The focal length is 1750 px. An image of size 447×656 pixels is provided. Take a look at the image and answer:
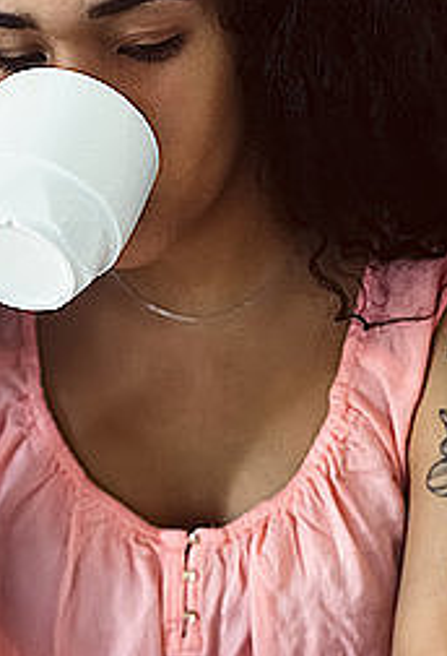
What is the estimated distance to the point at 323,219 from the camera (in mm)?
1271

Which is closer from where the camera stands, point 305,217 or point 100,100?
point 100,100

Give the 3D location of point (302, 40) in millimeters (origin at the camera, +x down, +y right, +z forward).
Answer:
(-193, 53, 1204)

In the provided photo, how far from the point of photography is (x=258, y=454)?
1245 millimetres

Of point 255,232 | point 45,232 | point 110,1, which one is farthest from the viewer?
point 255,232

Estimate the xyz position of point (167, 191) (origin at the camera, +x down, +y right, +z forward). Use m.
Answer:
(-0.09, -0.04, 1.21)

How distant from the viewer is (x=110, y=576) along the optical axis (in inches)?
47.6

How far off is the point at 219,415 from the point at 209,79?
0.25 metres

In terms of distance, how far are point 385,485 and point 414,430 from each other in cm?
4

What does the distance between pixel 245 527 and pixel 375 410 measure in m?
0.12

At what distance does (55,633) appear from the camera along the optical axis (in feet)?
4.04

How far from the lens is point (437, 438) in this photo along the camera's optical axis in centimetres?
117

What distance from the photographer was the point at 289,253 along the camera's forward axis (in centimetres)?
129

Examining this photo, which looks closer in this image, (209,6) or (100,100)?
(100,100)

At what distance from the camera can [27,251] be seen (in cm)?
85

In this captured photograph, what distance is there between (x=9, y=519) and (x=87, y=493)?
64 mm

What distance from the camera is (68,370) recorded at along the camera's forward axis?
50.3 inches

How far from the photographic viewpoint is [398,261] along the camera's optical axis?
48.5 inches

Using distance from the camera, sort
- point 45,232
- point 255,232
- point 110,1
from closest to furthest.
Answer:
point 45,232, point 110,1, point 255,232

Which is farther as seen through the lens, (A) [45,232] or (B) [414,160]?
(B) [414,160]

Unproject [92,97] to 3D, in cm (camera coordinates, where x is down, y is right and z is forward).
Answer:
(-11, -6, 88)

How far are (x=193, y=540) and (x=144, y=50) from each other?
0.33 m

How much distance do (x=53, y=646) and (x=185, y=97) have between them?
1.30 ft
